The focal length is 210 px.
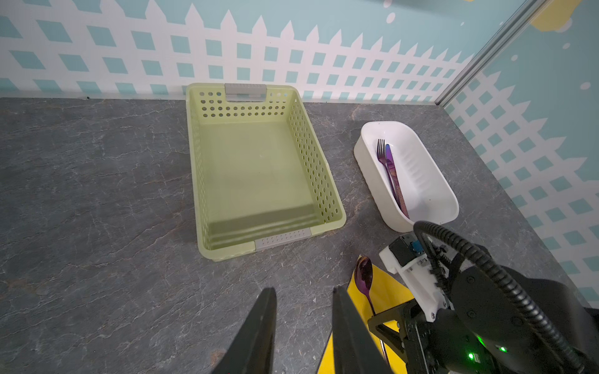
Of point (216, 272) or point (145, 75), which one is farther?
point (145, 75)

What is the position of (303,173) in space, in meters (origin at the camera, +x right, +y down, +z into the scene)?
(0.000, -0.014, 0.442)

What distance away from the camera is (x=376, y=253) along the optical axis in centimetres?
40.3

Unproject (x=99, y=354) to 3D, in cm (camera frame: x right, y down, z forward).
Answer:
(-23.9, 19.0, 24.5)

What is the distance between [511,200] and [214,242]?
2.581ft

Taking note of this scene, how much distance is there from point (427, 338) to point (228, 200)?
0.334m

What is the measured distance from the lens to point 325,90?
60.8 centimetres

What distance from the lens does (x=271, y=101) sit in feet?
1.464

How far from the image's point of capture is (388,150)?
1.803 feet

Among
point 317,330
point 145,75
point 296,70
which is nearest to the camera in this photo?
point 317,330

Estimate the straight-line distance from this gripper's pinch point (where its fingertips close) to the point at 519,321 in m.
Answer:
0.174

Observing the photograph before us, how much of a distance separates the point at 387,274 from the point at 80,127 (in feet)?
1.981

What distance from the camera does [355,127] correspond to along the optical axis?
1.861ft

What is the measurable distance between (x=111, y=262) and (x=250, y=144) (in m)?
0.280

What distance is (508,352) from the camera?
0.494 ft

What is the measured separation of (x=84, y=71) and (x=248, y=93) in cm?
31.3

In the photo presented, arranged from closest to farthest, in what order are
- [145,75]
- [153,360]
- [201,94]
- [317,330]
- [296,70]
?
[153,360]
[317,330]
[201,94]
[145,75]
[296,70]

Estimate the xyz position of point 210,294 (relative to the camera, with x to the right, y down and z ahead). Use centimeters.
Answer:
(-13.4, 15.4, 30.1)

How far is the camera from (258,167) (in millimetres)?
419

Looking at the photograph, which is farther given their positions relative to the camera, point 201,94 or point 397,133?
point 397,133

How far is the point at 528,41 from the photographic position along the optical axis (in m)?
0.570

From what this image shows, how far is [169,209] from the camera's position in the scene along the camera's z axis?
0.342 meters

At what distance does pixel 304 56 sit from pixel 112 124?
416 millimetres

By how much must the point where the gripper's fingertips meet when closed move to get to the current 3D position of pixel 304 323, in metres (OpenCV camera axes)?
(0.003, 0.150, 0.221)

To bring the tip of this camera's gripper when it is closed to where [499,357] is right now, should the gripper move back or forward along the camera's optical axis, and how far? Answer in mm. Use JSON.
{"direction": "forward", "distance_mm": 63}

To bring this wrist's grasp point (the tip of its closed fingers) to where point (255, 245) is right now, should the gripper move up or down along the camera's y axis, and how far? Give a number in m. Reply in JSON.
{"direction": "down", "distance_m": 0.027}

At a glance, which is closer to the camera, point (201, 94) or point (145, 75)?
point (201, 94)
